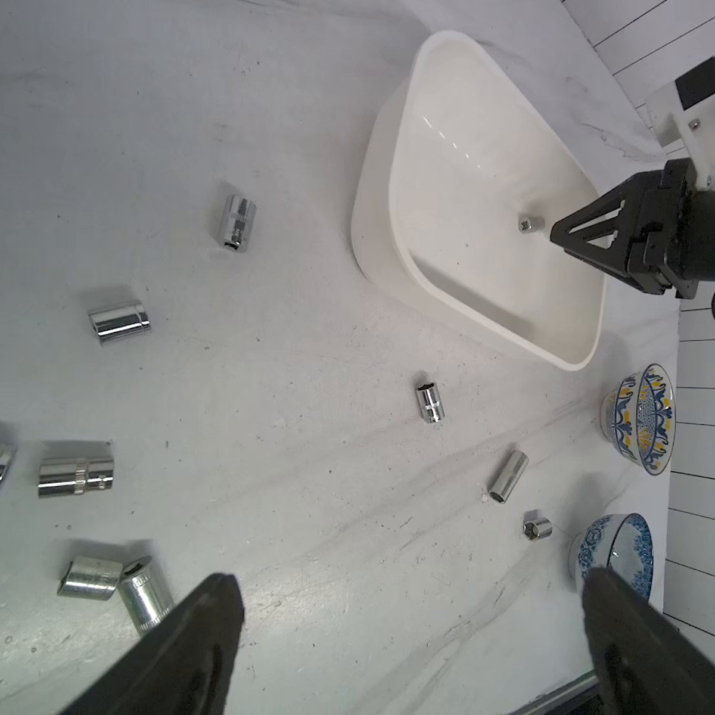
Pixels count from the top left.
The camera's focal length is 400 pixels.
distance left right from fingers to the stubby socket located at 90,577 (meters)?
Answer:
0.136 to the left
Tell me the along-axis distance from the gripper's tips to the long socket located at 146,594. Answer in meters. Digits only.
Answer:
0.060
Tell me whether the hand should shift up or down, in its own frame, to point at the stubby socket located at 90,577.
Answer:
down
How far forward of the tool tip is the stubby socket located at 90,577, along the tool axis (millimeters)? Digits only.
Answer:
56
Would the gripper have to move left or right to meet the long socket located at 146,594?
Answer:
left
